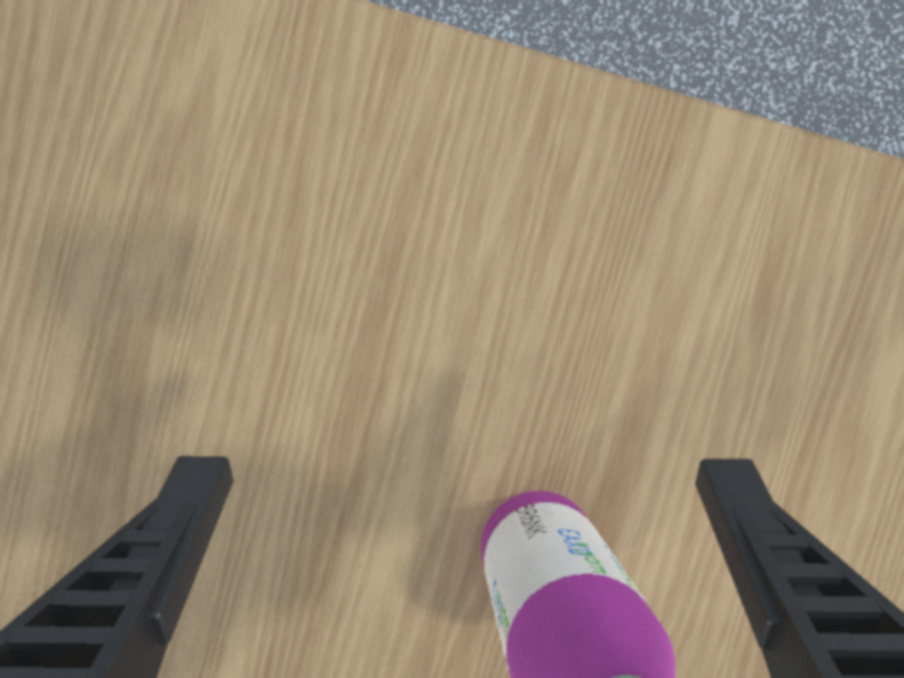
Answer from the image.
Relative to where the gripper currently aims, the bottle at [567, 596] lies 0.029 m to the right and 0.070 m down.
Getting the fingertips onto the spot at pixel [554, 519] requires moving 0.033 m to the right, 0.093 m down and 0.079 m forward.
In gripper coordinates, the offset from the fingertips to the spot at pixel [473, 81] is 0.003 m to the right, 0.034 m up and 0.174 m forward.
Measured from the fingertips, the spot at pixel [856, 211] is 0.224 m away.
Projected onto the approach axis, the distance from the fingertips to the bottle at [567, 596] comes to 0.028 m.
